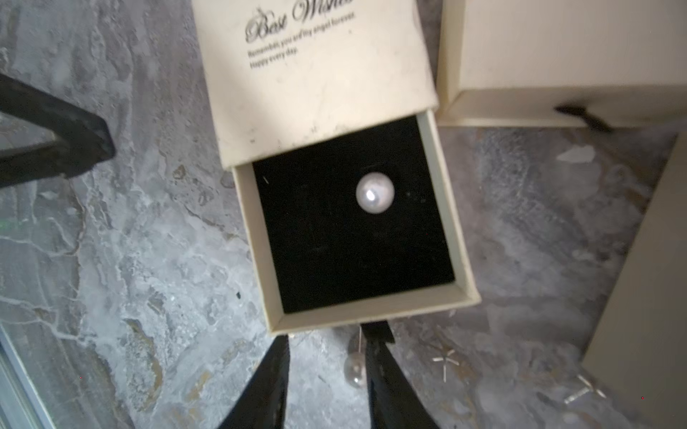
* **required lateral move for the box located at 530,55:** Right
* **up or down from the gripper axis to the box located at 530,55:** Up
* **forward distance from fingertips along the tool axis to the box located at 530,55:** 0.7 inches
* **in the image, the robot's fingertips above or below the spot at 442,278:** Below
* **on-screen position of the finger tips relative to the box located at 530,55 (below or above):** Below
